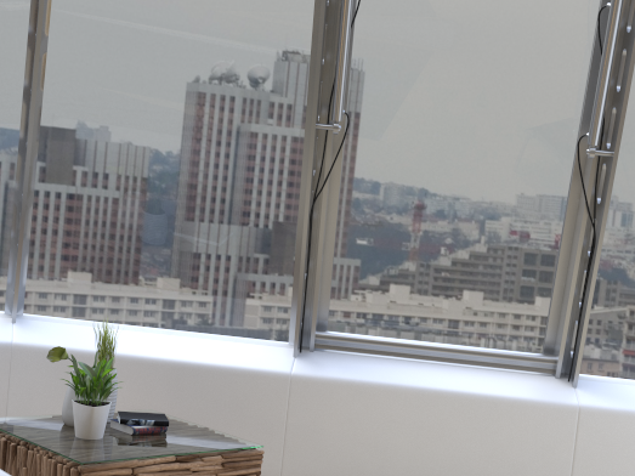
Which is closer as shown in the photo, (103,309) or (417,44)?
(417,44)

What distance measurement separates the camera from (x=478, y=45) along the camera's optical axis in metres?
5.71

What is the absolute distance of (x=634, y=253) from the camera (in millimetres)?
5952

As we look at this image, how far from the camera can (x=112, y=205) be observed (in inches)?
242

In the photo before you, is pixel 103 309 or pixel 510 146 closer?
pixel 510 146

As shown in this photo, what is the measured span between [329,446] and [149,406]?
1.00 metres

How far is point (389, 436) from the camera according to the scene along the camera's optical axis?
18.8ft

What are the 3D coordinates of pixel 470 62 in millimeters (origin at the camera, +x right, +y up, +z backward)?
(805, 921, -5742)

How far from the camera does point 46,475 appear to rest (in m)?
4.31

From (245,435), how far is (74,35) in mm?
2352

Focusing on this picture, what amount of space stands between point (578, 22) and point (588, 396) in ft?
6.46

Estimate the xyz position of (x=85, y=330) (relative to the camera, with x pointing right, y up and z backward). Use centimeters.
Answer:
(-132, -53, -607)

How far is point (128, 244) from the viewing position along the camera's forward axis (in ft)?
20.3

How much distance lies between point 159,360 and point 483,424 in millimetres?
1778

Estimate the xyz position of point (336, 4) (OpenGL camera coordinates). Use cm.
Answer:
(10, 121, -568)

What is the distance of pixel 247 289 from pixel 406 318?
0.93 m

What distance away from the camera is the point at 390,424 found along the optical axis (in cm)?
573

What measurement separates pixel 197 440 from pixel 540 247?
7.59 feet

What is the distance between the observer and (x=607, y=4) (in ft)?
17.6

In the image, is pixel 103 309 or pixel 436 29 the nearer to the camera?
pixel 436 29

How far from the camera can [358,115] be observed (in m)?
5.87
